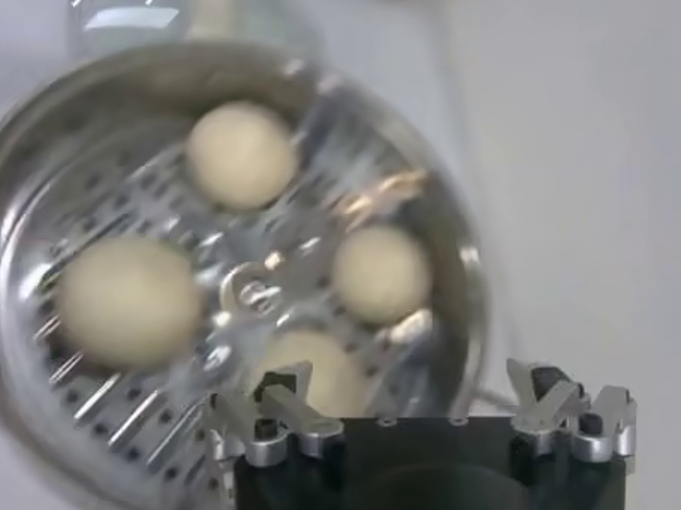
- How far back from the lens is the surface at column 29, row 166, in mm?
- The camera is 301 mm from the surface at column 29, row 166.
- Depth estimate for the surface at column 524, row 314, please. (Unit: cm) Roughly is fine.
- 61 cm, roughly.
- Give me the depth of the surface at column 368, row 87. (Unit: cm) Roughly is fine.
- Around 68 cm.
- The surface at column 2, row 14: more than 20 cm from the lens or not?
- Yes
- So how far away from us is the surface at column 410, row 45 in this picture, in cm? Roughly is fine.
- Roughly 75 cm.
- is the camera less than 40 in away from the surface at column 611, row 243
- Yes
